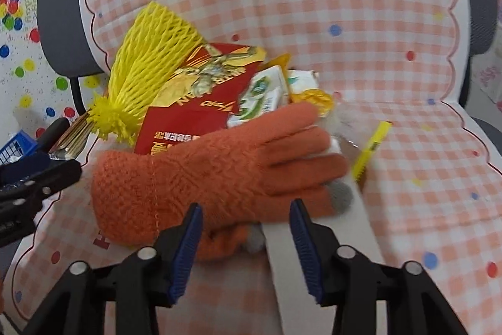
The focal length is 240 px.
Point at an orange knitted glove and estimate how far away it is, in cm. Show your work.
Position in the image: (215, 176)
Endpoints: (206, 133), (236, 250)
Size in the image = sqrt((236 - 206)^2 + (250 - 133)^2) = 121 px
Actual size: about 8.2 cm
Distance from the camera = focal length * actual size / size in the image = 240 * 8.2 / 121 = 16.3 cm
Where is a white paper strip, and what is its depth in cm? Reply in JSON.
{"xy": [305, 321], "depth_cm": 11.1}
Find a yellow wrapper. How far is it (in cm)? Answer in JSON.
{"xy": [372, 145], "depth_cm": 18.7}
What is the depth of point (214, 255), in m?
0.138
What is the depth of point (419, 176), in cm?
18.3
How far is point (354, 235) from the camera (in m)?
0.145
